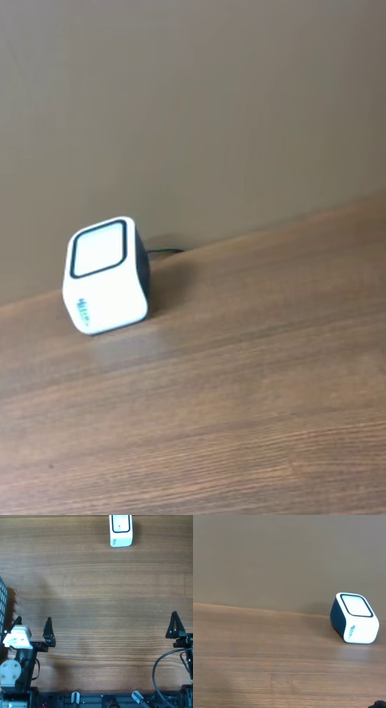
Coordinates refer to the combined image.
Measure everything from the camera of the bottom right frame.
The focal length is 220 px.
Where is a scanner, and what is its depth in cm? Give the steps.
Location: (355, 618)
Endpoints: (330, 616), (378, 621)
Size in pixels = √((378 - 330)² + (621 - 616)²) = 48 px
True size ≈ 11.8 cm
Distance = focal length · true size / size in pixels = 220 · 11.8 / 48 = 54.1 cm
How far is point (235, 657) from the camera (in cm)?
41.2
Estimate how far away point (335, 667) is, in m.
0.432
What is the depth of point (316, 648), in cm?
48.4
